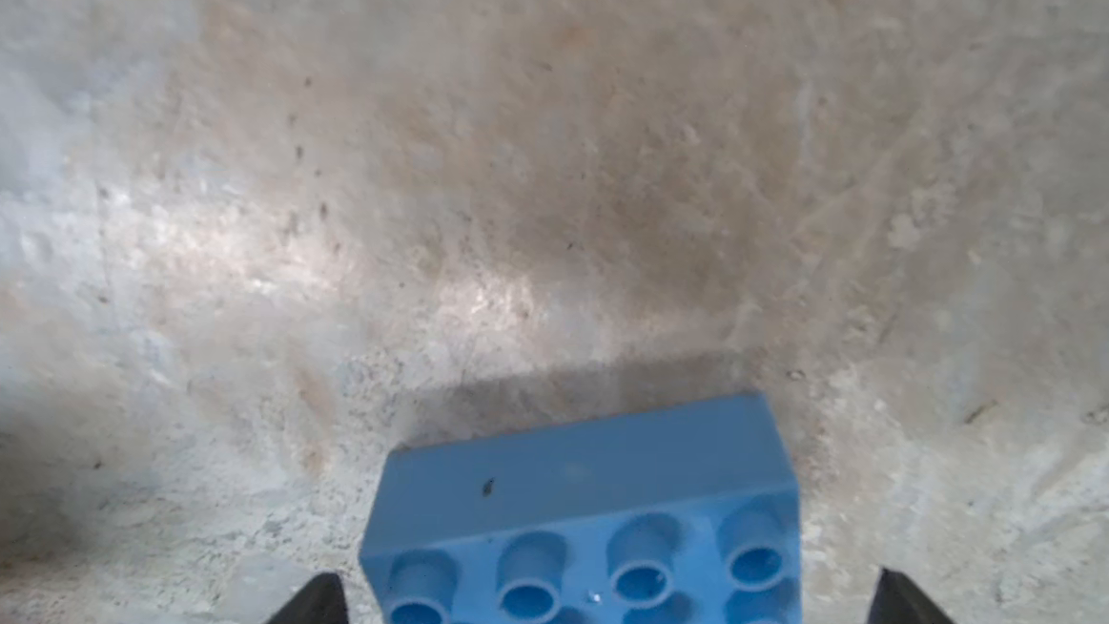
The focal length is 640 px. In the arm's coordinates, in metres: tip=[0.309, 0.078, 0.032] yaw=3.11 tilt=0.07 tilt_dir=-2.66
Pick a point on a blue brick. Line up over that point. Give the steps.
Blue brick: at (560, 549)
Spot straight below the gripper: (601, 595)
Offset right in the picture: about -0.005 m
Offset up in the picture: about 0.009 m
Picture right, in the arm's axes = (cos(yaw), sin(yaw)) = (cos(3.11), sin(3.11)) = (-1.000, 0.032)
Picture up, in the arm's axes = (-sin(yaw), cos(yaw)) = (-0.032, -1.000)
Move = offset right * picture right + offset up * picture up = -0.005 * (-1.000, 0.032) + 0.009 * (-0.032, -1.000) = (0.005, -0.009) m
Target = tip + move = (0.309, 0.078) + (0.005, -0.009) = (0.314, 0.069) m
Length of the move = sqrt(0.005^2 + (-0.009)^2) = 0.010 m
Lined up already (within 0.02 m)? 0.010 < 0.02, so yes
